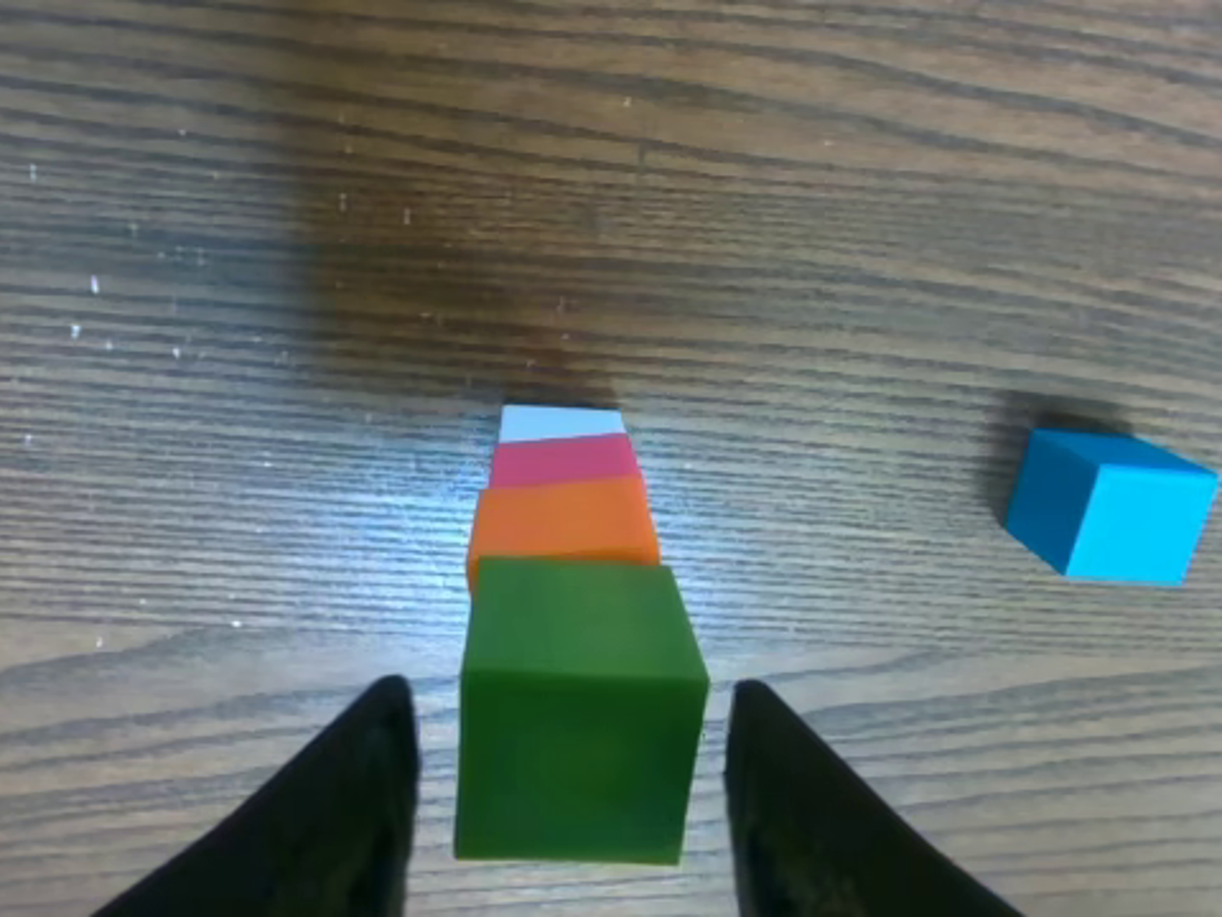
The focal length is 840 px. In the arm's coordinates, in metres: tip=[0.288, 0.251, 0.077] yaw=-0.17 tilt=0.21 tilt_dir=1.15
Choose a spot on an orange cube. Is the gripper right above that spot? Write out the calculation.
Orange cube: at (561, 520)
Spot straight below the gripper: (579, 723)
Error right in the image ≈ -0.002 m
Error up in the image ≈ 0.017 m
Image right, in the arm's axes = (cos(yaw), sin(yaw)) = (cos(-0.17), sin(-0.17)) = (0.986, -0.169)
Image up, in the arm's axes = (-sin(yaw), cos(yaw)) = (0.169, 0.986)
Move = error right · image right + error up · image up = -0.002 · (0.986, -0.169) + 0.017 · (0.169, 0.986) = (0.001, 0.017) m
Target = tip + move = (0.288, 0.251) + (0.001, 0.017) = (0.289, 0.268) m
Length of the move = √(0.001² + 0.017²) = 0.017 m
Lined up (within 0.02 m)? 0.017 < 0.02, so yes
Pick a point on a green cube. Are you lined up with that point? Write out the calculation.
Green cube: at (579, 714)
Spot straight below the gripper: (579, 723)
Error right in the image ≈ -0.001 m
Error up in the image ≈ 0.010 m
Image right, in the arm's axes = (cos(yaw), sin(yaw)) = (cos(-0.17), sin(-0.17)) = (0.986, -0.169)
Image up, in the arm's axes = (-sin(yaw), cos(yaw)) = (0.169, 0.986)
Move = error right · image right + error up · image up = -0.001 · (0.986, -0.169) + 0.010 · (0.169, 0.986) = (0.001, 0.010) m
Target = tip + move = (0.288, 0.251) + (0.001, 0.010) = (0.289, 0.261) m
Length of the move = √(0.001² + 0.010²) = 0.010 m
Lined up (within 0.02 m)? 0.010 < 0.02, so yes
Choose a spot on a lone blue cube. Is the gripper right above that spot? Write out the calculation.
Lone blue cube: at (1111, 500)
Spot straight below the gripper: (579, 723)
Error right in the image ≈ 0.111 m
Error up in the image ≈ 0.005 m
Image right, in the arm's axes = (cos(yaw), sin(yaw)) = (cos(-0.17), sin(-0.17)) = (0.986, -0.169)
Image up, in the arm's axes = (-sin(yaw), cos(yaw)) = (0.169, 0.986)
Move = error right · image right + error up · image up = 0.111 · (0.986, -0.169) + 0.005 · (0.169, 0.986) = (0.110, -0.014) m
Target = tip + move = (0.288, 0.251) + (0.110, -0.014) = (0.398, 0.237) m
Length of the move = √(0.110² + (-0.014)²) = 0.111 m
Lined up (within 0.02 m)? 0.111 ≥ 0.02, so no
